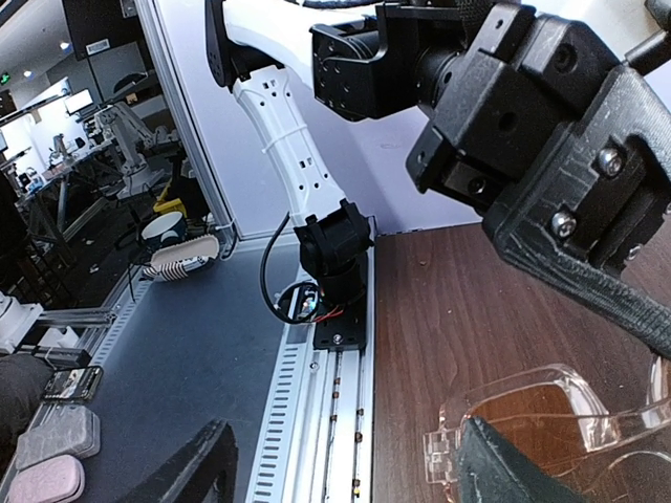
In the depth comparison of the surface at (x=543, y=321) and the surface at (x=190, y=261), the closer one is the surface at (x=543, y=321).
The distance from the camera to the surface at (x=437, y=438) is 320 mm.
Of the surface at (x=533, y=240) and the surface at (x=342, y=400), nearest the camera position is the surface at (x=533, y=240).
The straight-line distance between the surface at (x=533, y=240) and the surface at (x=437, y=438) is 309 mm.
The photo places the surface at (x=548, y=314) at a depth of 408 mm.
Relative to the camera, the surface at (x=597, y=293) sits at a depth of 71 mm.
